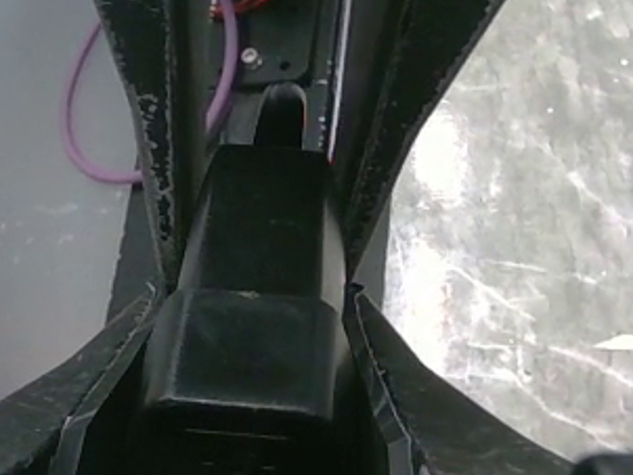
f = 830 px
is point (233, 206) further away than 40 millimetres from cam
yes
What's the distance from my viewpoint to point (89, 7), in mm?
Its depth is about 565 millimetres.
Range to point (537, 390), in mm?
Approximately 381 millimetres.
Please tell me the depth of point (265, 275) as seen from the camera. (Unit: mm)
99 millimetres from the camera.
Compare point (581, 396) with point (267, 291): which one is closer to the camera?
I'd say point (267, 291).
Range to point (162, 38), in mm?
The depth is 111 millimetres.
